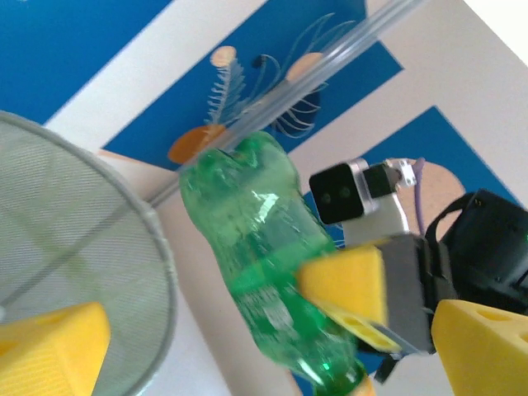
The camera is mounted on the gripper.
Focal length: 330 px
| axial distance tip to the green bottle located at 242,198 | 6.8cm |
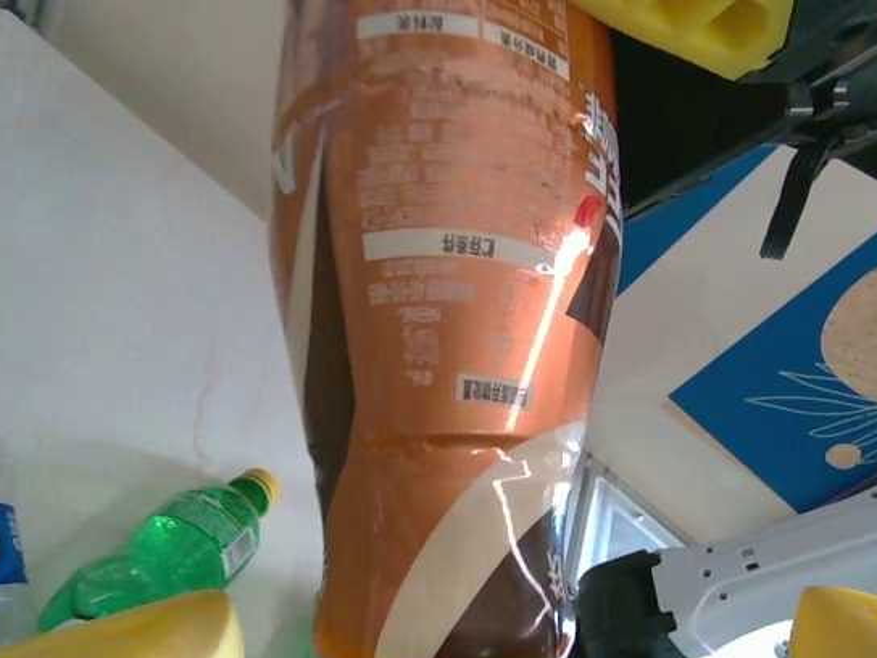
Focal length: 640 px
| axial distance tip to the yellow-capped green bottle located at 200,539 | 20.6cm |
